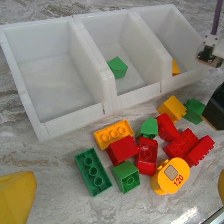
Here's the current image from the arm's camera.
Is the white three-bin tray at (72, 119) positioned to the left or right of the gripper in this frame?
Answer:
Left
fingertips to the white three-bin tray at (72, 119), forward component along the approach axis only? Round it.
Answer:
17 centimetres
